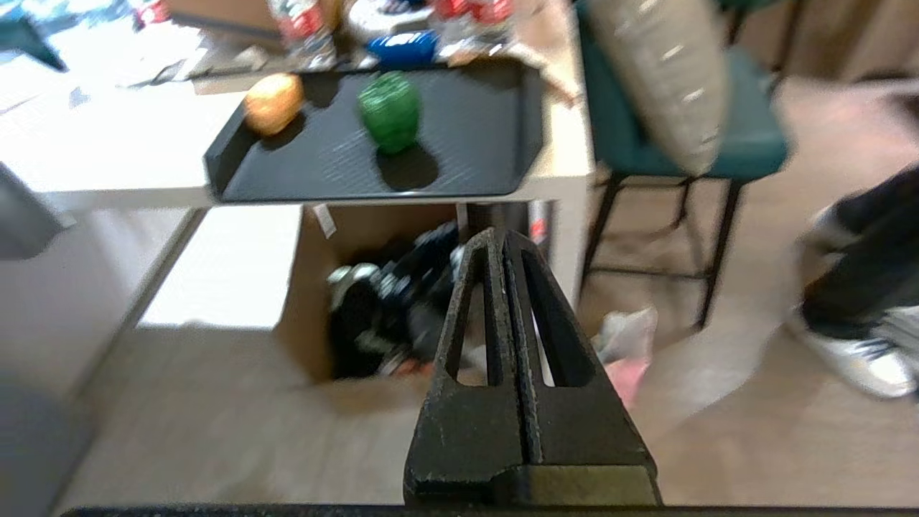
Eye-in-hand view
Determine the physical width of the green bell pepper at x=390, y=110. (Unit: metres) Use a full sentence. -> The true width of the green bell pepper at x=390, y=110 is 0.07 m.
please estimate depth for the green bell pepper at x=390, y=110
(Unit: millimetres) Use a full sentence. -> Measured from the camera, the green bell pepper at x=390, y=110 is 526 mm away.
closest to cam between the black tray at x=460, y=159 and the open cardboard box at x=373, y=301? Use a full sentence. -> Weighing the black tray at x=460, y=159 against the open cardboard box at x=373, y=301 for camera distance, the nearer is the black tray.
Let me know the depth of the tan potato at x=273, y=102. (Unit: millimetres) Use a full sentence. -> The camera is separated from the tan potato at x=273, y=102 by 617 mm.
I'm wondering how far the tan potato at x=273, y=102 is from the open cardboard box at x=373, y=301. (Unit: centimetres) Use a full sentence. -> The actual distance between the open cardboard box at x=373, y=301 and the tan potato at x=273, y=102 is close to 70 cm.
